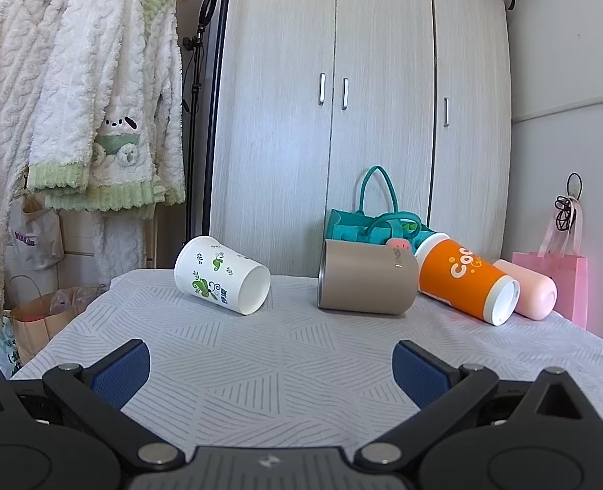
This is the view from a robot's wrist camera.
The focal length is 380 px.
in the picture how much farther away the point at [177, 331] is than the point at [155, 415]
0.123m

How far from the point at [368, 178] is the point at [23, 275]?
1.259m

What's the depth to the point at [23, 275]?
1.119m

